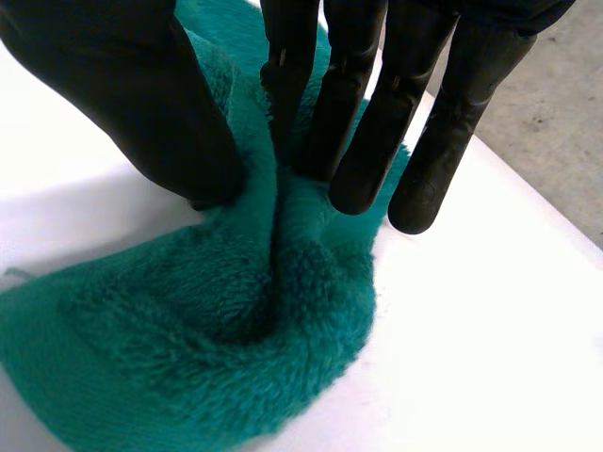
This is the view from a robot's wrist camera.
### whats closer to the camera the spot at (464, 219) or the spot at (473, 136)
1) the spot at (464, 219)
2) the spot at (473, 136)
1

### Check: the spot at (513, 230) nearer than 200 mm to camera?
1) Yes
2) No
2

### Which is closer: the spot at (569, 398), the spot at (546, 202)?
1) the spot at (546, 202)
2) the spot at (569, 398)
2

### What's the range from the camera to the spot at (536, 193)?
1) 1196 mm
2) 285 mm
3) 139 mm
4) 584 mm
4

